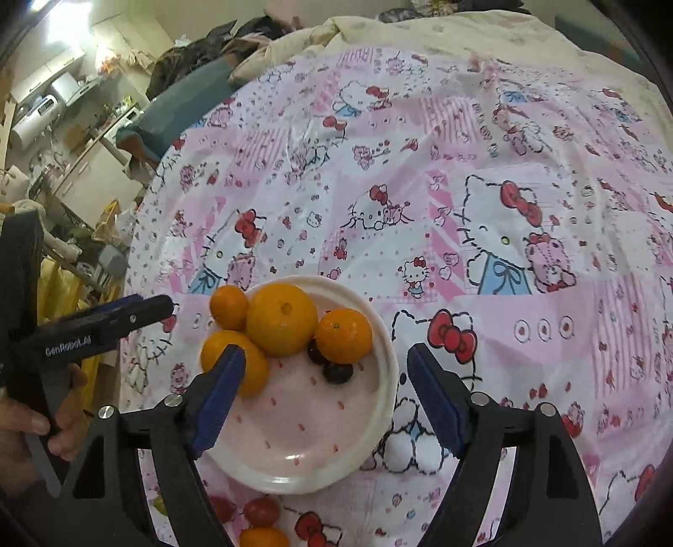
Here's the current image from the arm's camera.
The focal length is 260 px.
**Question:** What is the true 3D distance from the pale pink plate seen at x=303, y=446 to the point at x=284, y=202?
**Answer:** Roughly 274 mm.

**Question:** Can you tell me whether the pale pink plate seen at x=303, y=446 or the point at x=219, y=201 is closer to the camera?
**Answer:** The pale pink plate seen at x=303, y=446.

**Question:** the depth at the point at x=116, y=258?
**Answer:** Roughly 1409 mm.

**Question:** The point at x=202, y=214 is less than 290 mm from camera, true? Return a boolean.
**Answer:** False

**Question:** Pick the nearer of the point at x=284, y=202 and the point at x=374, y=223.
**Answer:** The point at x=374, y=223.

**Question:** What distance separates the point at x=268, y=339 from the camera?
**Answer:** Roughly 205 mm.

